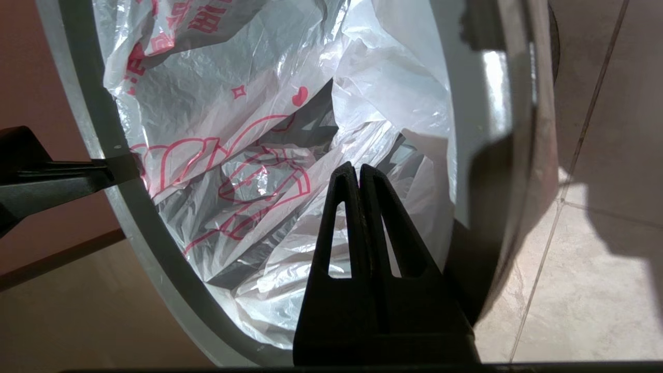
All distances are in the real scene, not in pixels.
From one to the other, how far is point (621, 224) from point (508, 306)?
0.147 meters

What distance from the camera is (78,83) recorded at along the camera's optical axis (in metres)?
0.193

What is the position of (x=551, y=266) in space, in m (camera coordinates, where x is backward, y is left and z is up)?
(-0.328, -0.219, -0.078)

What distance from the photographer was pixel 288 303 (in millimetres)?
168

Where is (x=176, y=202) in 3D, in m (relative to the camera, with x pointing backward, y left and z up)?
(-0.226, 0.105, -0.010)

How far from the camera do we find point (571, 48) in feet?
0.860

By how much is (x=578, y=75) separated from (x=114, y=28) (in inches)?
12.98

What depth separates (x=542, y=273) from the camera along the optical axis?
336 mm

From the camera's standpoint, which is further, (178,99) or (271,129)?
(271,129)

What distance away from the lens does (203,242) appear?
0.219 metres

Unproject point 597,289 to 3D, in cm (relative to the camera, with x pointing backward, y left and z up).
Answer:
(-30.7, -24.9, -9.5)

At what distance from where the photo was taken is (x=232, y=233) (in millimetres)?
227

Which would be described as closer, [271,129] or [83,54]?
[83,54]

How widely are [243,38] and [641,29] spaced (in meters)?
0.279

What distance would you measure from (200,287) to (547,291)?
1.093 feet

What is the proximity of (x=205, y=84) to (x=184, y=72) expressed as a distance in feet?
0.047

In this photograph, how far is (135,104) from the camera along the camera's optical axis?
0.207 metres

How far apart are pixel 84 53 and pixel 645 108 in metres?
0.379

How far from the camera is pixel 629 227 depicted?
0.276 meters

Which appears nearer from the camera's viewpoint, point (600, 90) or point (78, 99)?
point (78, 99)

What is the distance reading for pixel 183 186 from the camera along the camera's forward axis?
0.756ft

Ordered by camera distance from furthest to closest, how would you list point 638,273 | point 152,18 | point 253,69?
point 638,273
point 253,69
point 152,18

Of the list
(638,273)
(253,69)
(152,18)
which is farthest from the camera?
(638,273)
